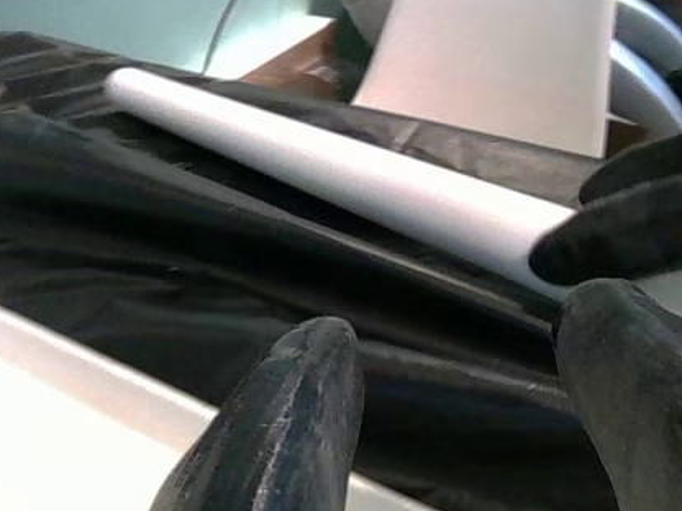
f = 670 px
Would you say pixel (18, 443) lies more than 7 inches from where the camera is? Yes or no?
yes
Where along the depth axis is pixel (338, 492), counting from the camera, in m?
Estimated at 0.080 meters.
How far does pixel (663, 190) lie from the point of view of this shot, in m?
Around 0.195 meters.
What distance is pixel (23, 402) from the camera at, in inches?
Somewhere near 9.9 inches.
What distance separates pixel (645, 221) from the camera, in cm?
It's roughly 19.7 centimeters from the lens.
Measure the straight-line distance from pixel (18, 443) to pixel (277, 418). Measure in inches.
It's about 8.1 inches.
